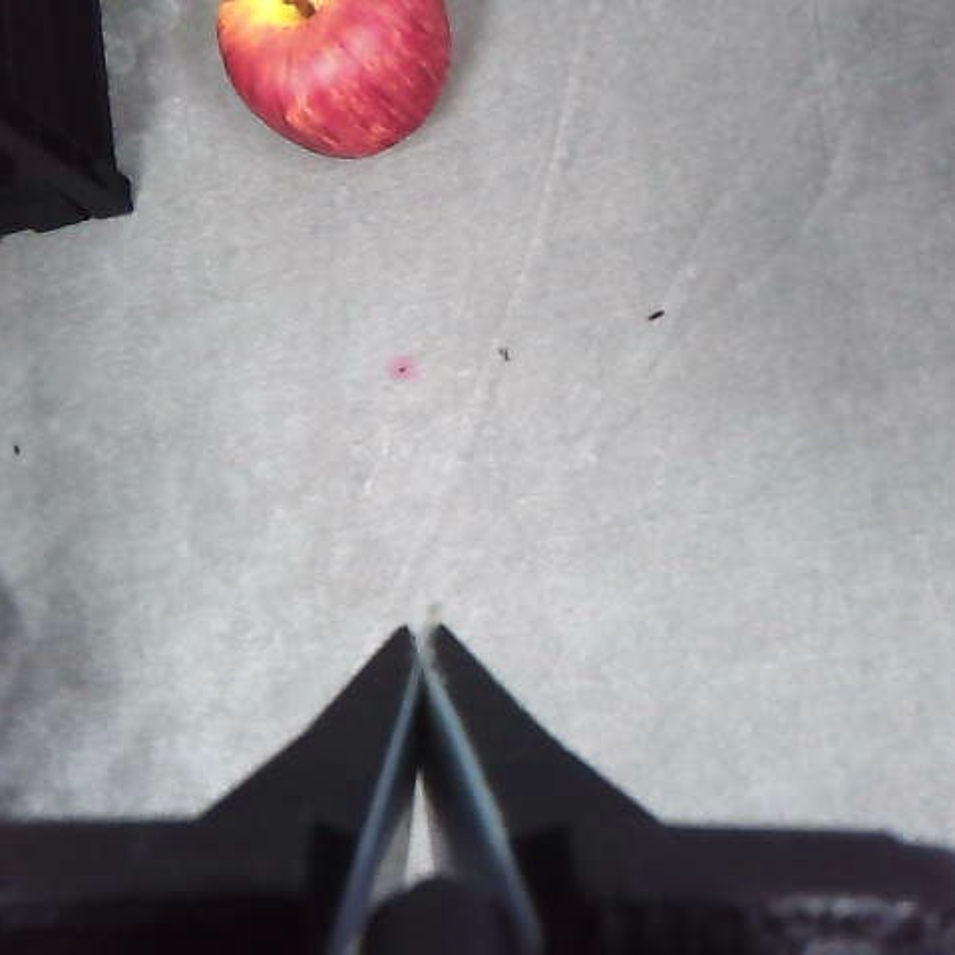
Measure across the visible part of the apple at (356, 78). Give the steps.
Real span ≈ 6.9 cm
Endpoints: (229, 78), (444, 78)
Span in the image = 444 − 229 = 215 px
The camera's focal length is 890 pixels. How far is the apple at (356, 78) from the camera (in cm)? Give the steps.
Depth = focal length × real span ÷ span in the image = 890 × 6.9 ÷ 215 = 28.6 cm
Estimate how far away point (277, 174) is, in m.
0.338
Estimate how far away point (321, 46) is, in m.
0.270
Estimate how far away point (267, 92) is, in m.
0.280
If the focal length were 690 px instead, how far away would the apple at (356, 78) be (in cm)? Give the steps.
Depth = focal length × real span ÷ span in the image = 690 × 6.9 ÷ 215 = 22.1 cm
